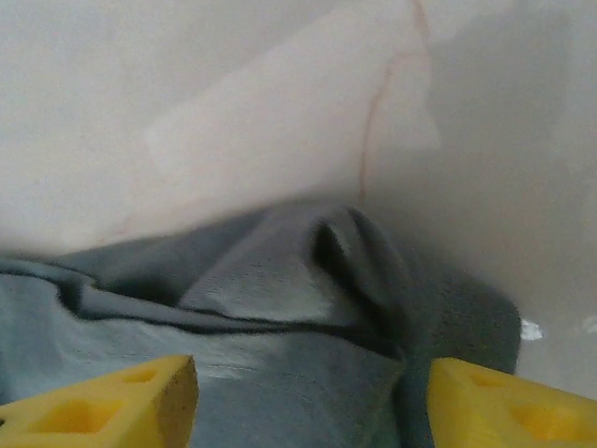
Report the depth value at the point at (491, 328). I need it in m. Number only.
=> 0.105
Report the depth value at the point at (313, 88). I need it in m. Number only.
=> 0.108
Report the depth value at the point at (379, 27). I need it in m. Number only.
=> 0.098
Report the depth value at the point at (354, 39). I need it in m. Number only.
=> 0.101
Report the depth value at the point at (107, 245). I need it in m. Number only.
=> 0.155
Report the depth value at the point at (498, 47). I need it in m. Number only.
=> 0.090
